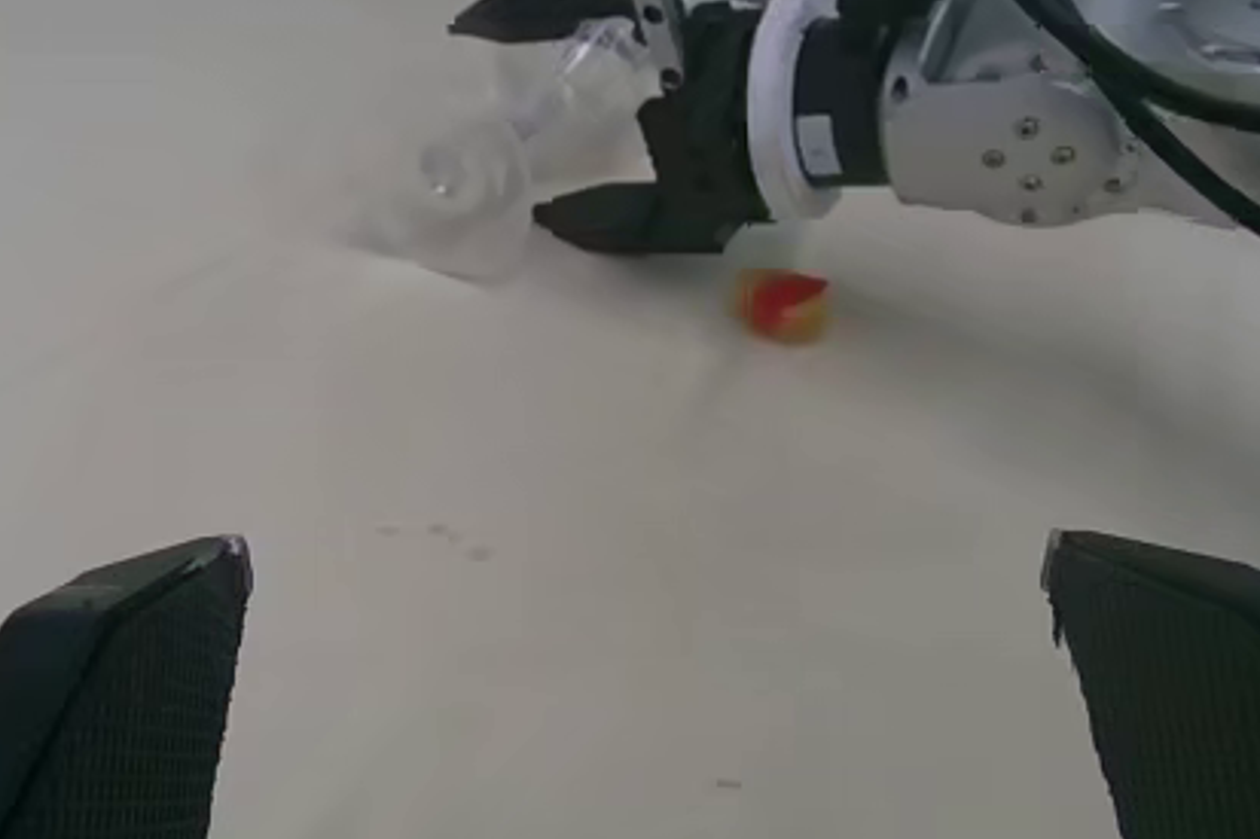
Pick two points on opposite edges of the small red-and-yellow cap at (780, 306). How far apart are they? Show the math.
Physical size ~ 3.1 cm
Endpoints: (733, 306), (828, 306)
Size in pixels = 828 - 733 = 95 px
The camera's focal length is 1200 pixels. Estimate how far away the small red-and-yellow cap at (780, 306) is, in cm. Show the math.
Depth = focal length * physical size / size in pixels = 1200 * 3.1 / 95 = 39.2 cm
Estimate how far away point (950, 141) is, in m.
0.32
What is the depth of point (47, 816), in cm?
6.5
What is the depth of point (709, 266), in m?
0.41
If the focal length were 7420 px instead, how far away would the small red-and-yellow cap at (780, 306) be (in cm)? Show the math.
Depth = focal length * physical size / size in pixels = 7420 * 3.1 / 95 = 242.1 cm
